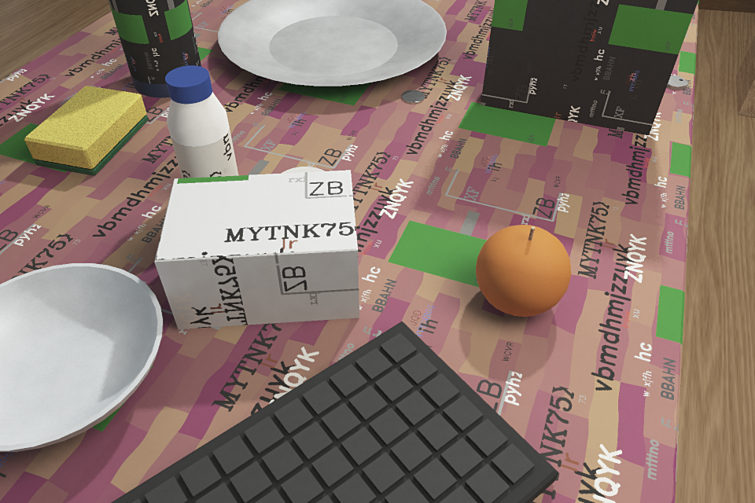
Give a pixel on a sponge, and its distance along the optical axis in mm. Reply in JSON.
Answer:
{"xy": [87, 130], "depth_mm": 526}

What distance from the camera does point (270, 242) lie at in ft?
1.239

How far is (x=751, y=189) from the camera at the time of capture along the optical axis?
78.89 inches

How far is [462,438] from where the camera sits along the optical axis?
0.339m

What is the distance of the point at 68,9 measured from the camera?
2.938 metres

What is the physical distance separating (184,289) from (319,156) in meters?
0.208

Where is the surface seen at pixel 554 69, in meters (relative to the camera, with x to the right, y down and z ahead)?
(0.159, -0.164, 0.561)

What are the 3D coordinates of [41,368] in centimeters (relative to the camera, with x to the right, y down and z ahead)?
(-20.7, 7.3, 38.5)

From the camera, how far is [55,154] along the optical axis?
521 mm

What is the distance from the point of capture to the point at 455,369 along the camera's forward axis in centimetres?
39.1

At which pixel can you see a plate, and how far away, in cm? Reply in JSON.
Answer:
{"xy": [331, 39], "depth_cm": 69.9}

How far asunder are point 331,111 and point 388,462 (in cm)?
37.1

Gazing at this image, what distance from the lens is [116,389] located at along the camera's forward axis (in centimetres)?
37.2

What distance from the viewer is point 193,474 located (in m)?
0.324

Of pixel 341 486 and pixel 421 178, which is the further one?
pixel 421 178

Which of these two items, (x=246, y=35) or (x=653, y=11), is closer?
(x=653, y=11)

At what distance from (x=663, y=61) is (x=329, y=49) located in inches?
13.35

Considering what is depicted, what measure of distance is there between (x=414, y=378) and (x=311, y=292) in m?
0.086

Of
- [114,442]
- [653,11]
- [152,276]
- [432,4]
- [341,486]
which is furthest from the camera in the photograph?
[432,4]
